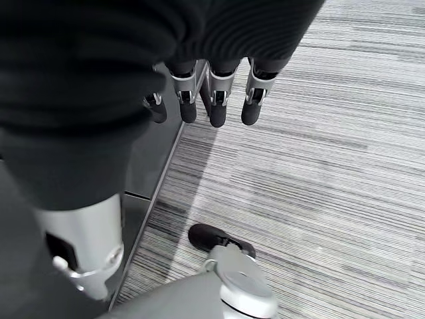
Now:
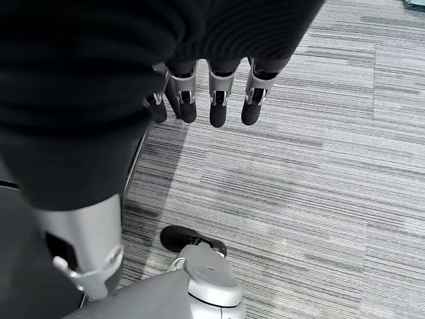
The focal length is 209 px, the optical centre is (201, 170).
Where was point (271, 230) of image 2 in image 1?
[305, 236]
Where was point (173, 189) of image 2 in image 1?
[202, 187]
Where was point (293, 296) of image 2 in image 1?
[326, 308]
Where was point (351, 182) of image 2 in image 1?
[399, 189]
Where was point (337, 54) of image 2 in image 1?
[385, 49]
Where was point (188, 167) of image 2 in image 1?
[218, 166]
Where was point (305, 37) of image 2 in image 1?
[348, 31]
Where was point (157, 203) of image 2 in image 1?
[185, 200]
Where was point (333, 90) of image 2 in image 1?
[380, 88]
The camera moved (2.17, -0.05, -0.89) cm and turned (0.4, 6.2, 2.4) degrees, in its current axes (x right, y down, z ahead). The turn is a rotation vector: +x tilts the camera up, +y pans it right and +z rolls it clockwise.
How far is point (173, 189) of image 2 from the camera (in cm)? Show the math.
In image 1: (202, 187)
Lens distortion: small
Without the rotation = (202, 187) rotated by (-0.4, -6.2, -2.4) degrees = (180, 189)
Parallax in x = 180 - 173 = 7 px, too small to triangulate
Estimated depth ≈ 62.6 cm
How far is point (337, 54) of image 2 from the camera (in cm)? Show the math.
In image 1: (385, 49)
Lens distortion: small
Without the rotation = (385, 49) rotated by (-0.4, -6.2, -2.4) degrees = (343, 54)
Parallax in x = 343 - 337 = 6 px, too small to triangulate
Estimated depth ≈ 68.8 cm
